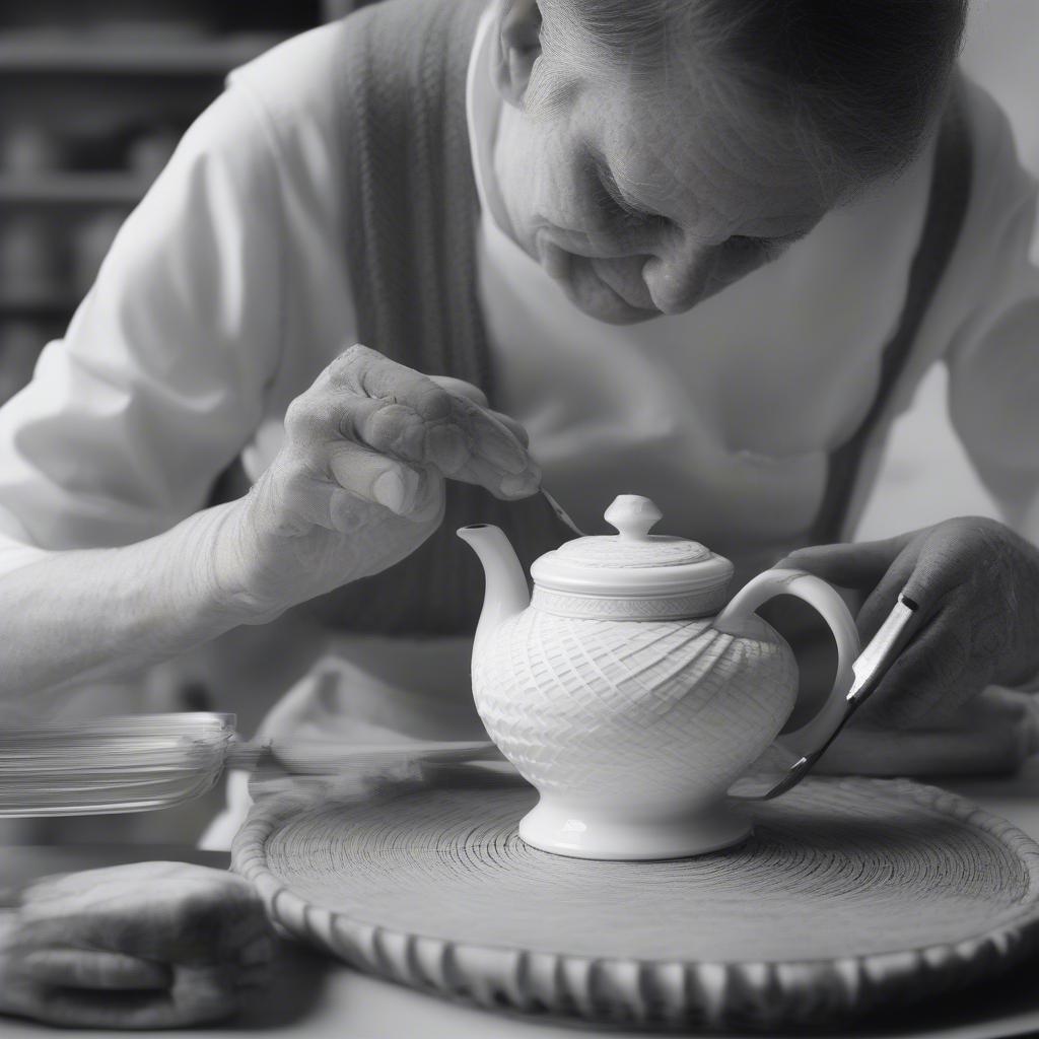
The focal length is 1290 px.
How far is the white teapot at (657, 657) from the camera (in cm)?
77.2
